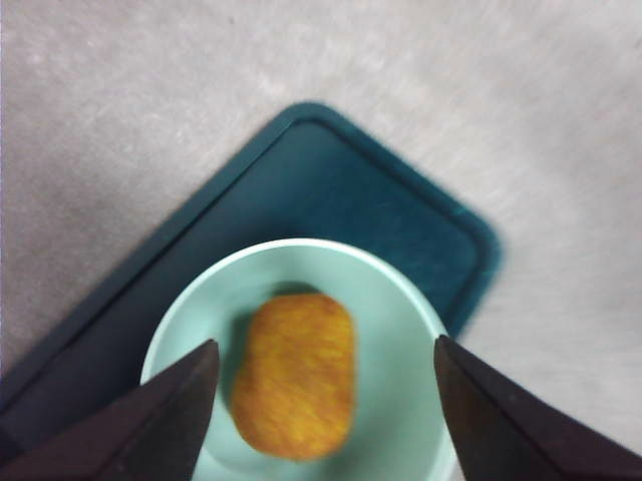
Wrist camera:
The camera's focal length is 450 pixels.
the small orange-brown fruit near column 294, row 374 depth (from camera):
18.9 cm
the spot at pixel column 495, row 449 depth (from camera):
8.7 cm
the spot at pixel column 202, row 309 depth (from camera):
20.1 cm
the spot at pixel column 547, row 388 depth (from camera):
25.2 cm
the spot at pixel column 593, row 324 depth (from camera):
27.2 cm
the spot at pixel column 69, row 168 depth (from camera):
25.7 cm
